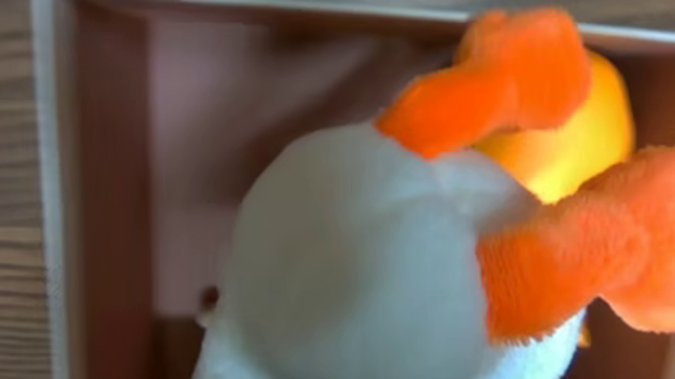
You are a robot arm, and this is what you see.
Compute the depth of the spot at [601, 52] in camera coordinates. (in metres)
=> ~0.179 m.
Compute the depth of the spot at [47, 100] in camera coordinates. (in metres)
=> ~0.127 m.
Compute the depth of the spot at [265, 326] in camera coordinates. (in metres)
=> ~0.086 m.
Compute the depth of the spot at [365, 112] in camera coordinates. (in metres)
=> ~0.219 m.
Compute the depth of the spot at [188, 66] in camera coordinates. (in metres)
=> ~0.211 m.
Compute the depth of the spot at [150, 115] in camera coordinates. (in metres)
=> ~0.214 m.
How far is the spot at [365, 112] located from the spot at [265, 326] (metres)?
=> ~0.145 m.
